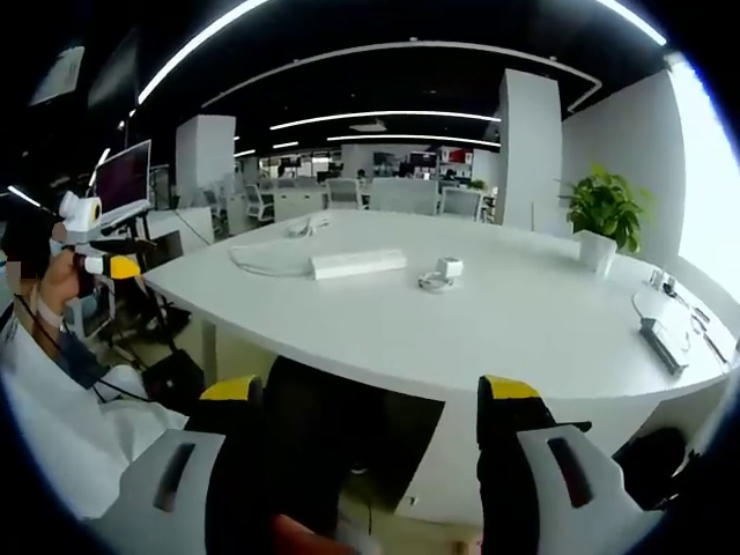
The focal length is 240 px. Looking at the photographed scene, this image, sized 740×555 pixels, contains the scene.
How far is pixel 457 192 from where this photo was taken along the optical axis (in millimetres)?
2272

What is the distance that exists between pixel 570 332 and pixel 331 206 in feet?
9.765

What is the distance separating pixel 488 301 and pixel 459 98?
4.484 meters

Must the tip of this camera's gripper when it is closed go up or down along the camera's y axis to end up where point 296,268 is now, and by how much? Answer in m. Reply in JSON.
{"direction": "up", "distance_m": 0.071}

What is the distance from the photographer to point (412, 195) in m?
1.526

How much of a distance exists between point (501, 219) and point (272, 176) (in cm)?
485.0

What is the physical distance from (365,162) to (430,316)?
18.447 ft

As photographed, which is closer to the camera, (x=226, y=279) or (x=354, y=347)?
(x=354, y=347)

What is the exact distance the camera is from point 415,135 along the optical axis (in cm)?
482.9

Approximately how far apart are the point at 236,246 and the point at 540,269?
0.910 meters

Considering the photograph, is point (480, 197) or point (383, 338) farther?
point (480, 197)

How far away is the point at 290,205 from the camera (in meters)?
3.158

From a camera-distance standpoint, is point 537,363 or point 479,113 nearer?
point 537,363

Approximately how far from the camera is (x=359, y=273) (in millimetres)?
506

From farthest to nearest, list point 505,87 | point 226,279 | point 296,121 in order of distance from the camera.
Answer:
point 296,121 → point 505,87 → point 226,279

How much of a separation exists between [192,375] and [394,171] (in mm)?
5407

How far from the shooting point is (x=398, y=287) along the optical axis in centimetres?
45.2

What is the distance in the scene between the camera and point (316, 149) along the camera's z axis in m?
5.012

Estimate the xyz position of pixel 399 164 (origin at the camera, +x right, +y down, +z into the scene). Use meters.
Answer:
(0.659, -2.537, 5.162)

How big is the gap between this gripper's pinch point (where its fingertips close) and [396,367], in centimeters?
14.3

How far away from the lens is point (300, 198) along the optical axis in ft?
10.147

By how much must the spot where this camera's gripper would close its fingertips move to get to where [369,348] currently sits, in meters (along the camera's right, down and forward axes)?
(-0.013, 0.034, 0.164)

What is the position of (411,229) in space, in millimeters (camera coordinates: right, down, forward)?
(155, -177, 917)

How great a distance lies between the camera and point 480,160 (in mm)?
4735

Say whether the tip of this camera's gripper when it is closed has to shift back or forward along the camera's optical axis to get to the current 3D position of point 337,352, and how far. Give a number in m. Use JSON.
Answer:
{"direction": "forward", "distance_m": 0.156}

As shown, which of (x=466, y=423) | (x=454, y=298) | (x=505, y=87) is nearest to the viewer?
(x=466, y=423)

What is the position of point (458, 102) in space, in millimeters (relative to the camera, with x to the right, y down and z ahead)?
(1604, -3170, 3430)
